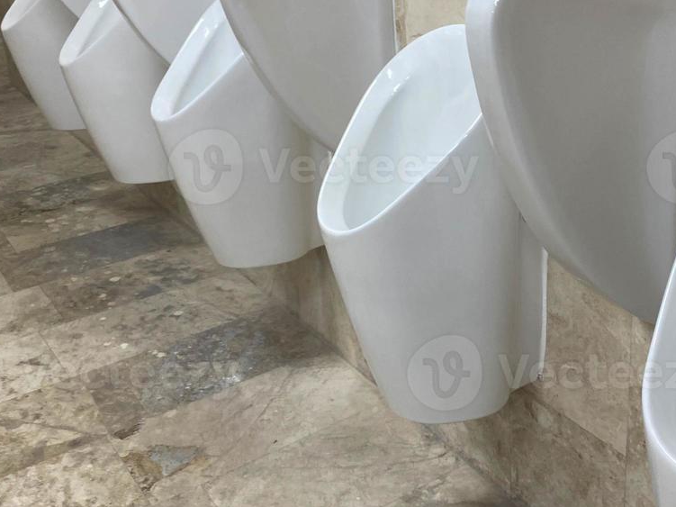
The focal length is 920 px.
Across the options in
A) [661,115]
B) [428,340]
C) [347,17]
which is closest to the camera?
[661,115]

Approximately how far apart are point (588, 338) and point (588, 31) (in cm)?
60

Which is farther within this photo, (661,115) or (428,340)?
(428,340)

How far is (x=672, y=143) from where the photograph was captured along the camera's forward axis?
125 cm

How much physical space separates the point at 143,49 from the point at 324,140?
3.01 feet

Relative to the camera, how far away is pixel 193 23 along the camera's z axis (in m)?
2.36

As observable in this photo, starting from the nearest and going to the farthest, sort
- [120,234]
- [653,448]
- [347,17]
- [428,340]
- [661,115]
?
[653,448] → [661,115] → [428,340] → [347,17] → [120,234]

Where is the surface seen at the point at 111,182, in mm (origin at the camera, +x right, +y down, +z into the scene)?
(-905, -290, 3820)

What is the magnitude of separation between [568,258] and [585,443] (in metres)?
0.53

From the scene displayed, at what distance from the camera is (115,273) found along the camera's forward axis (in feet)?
9.93

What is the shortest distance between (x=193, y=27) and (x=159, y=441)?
1010 millimetres

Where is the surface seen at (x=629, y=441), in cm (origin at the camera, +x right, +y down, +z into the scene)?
(48, 31, 152)

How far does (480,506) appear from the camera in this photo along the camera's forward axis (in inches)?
74.8

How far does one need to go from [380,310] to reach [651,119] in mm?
525

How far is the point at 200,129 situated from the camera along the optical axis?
2017mm

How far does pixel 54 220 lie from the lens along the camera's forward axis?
348 cm

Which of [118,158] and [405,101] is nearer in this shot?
[405,101]

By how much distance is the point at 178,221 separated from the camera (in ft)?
11.1

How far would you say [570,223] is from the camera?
1214mm

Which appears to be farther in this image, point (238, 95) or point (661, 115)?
point (238, 95)

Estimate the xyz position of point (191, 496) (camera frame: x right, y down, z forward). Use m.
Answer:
(-0.30, 0.51, 2.02)

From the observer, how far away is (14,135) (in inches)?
175

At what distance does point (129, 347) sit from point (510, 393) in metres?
1.22
